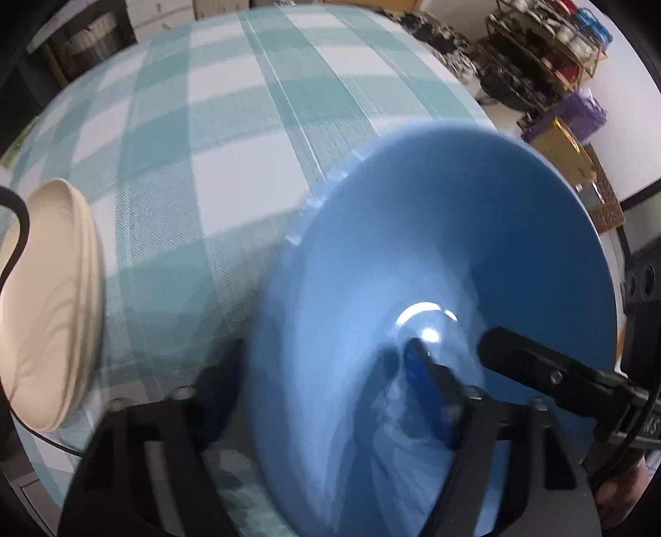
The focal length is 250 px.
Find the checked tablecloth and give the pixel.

[231, 136]

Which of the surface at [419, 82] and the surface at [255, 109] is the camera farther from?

the surface at [419, 82]

